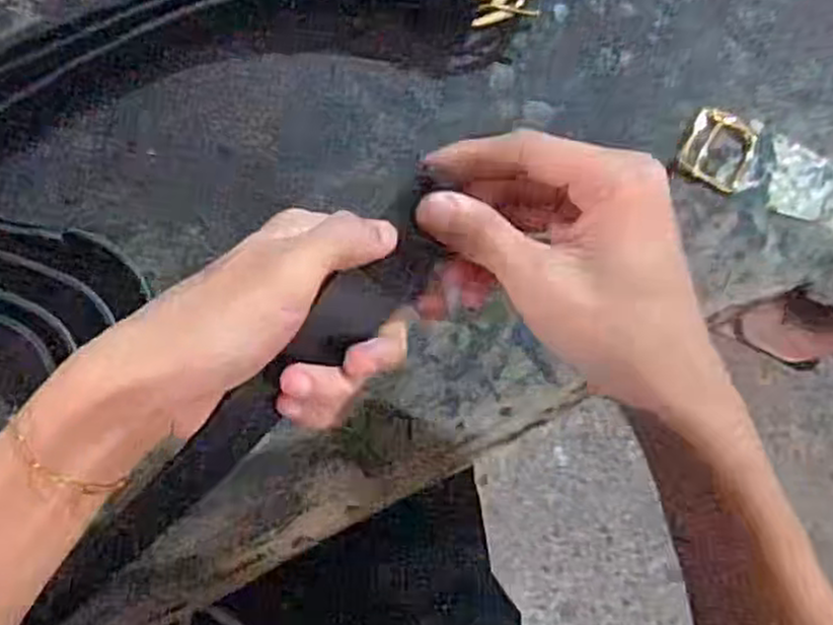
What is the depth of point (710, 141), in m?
0.431
